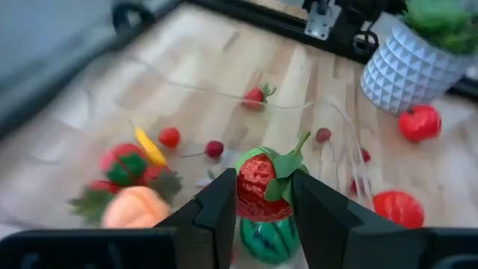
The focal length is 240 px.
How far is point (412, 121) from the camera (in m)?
0.38
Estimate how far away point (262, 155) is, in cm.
11.0
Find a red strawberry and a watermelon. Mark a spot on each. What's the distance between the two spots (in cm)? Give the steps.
Red strawberry: pixel (258, 94), depth ≈ 36.0 cm
Watermelon: pixel (269, 238), depth ≈ 20.2 cm
Gap across the image ≈ 14.8 cm
Depth gap = 36.0 − 20.2 = 15.8 cm
Straight-line distance = √(gap across the image² + depth gap²) = √(14.8² + 15.8²) = 21.6 cm
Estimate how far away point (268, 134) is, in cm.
35.1
